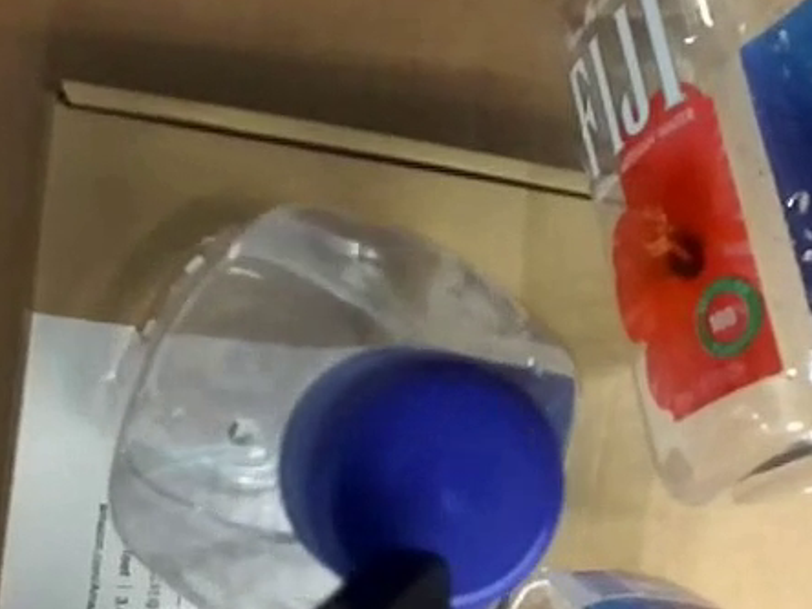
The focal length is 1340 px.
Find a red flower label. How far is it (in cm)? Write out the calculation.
Pixel: (690, 293)
Opposite edges: (646, 127), (716, 398)
Size in the image = √((716 - 646)² + (398 - 127)²) = 280 px
Real size ≈ 6.1 cm
Distance = focal length × real size / size in the image = 1340 × 6.1 / 280 = 29.2 cm
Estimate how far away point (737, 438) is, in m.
0.275
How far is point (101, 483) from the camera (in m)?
0.320
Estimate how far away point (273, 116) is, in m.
0.312
